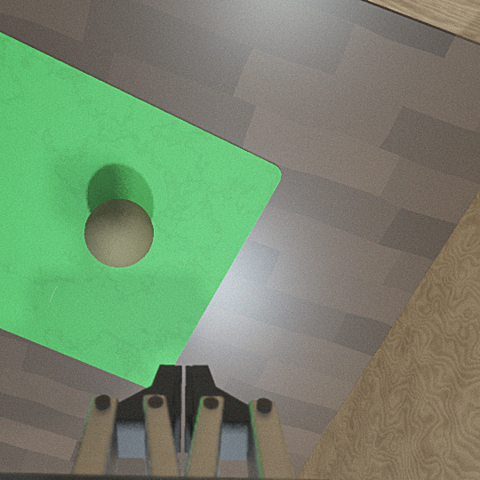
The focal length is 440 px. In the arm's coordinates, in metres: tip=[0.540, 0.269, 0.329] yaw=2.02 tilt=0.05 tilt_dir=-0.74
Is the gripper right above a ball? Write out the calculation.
Ball: at (118, 233)
Spot straight below the gripper: (198, 186)
Error right in the image ≈ -0.059 m
Error up in the image ≈ -0.023 m
Image right, in the arm's axes = (cos(yaw), sin(yaw)) = (cos(2.02), sin(2.02)) = (-0.434, 0.901)
Image up, in the arm's axes = (-sin(yaw), cos(yaw)) = (-0.901, -0.434)
Move = error right · image right + error up · image up = -0.059 · (-0.434, 0.901) + (-0.023) · (-0.901, -0.434) = (0.046, -0.043) m
New position = tip + move = (0.540, 0.269) + (0.046, -0.043) = (0.586, 0.226) m
Distance to move = √(0.046² + (-0.043)²) = 0.063 m
Lined up (within 0.02 m)? 0.063 ≥ 0.02, so no
